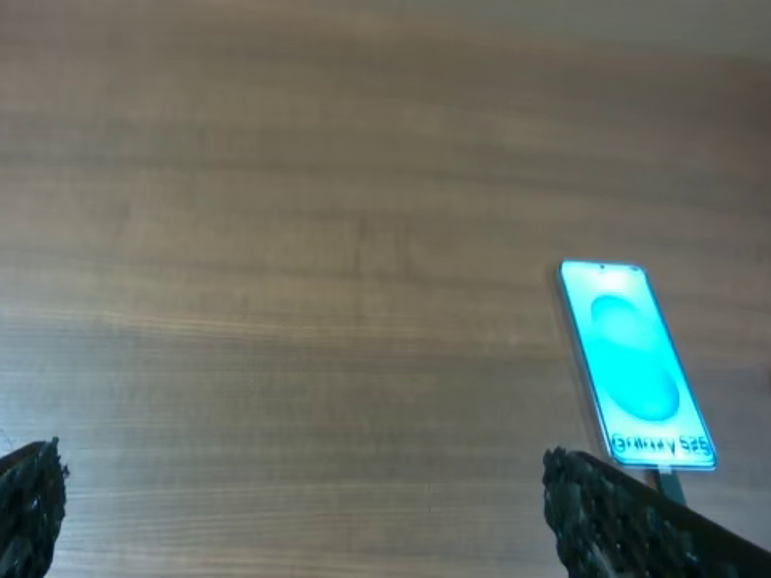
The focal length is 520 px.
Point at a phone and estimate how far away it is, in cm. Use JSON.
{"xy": [648, 411], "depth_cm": 32.8}
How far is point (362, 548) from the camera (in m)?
0.27
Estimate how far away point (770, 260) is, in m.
0.43
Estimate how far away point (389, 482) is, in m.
0.29
